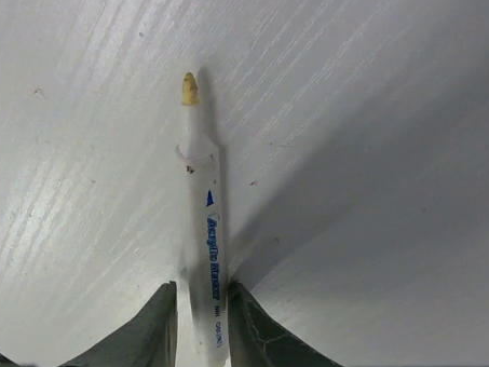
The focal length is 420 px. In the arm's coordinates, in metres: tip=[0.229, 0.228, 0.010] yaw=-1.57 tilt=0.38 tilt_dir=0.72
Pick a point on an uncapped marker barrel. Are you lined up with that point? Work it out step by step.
Uncapped marker barrel: pixel (208, 250)
Spot straight below the gripper: (203, 288)
Gap right in the picture ≈ 0.003 m
Gap up in the picture ≈ 0.020 m
Picture right, in the arm's axes = (cos(yaw), sin(yaw)) = (cos(-1.57), sin(-1.57)) = (0.001, -1.000)
Picture up, in the arm's axes = (-sin(yaw), cos(yaw)) = (1.000, 0.001)
Move = gap right · picture right + gap up · picture up = 0.003 · (0.001, -1.000) + 0.020 · (1.000, 0.001) = (0.020, -0.003) m
Target = tip + move = (0.229, 0.228) + (0.020, -0.003) = (0.249, 0.225) m
Distance to move = √(0.020² + (-0.003)²) = 0.02022 m
Lined up (within 0.02 m)? 0.02022 ≥ 0.02, so no
